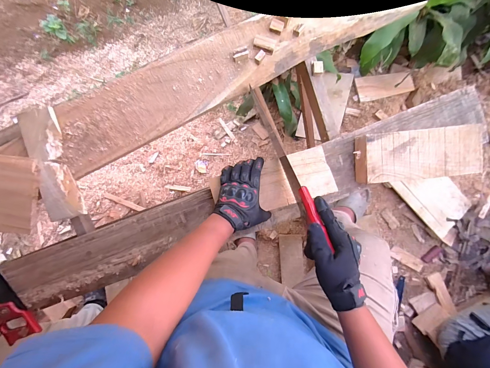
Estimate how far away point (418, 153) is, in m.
0.582
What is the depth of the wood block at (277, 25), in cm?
64.4
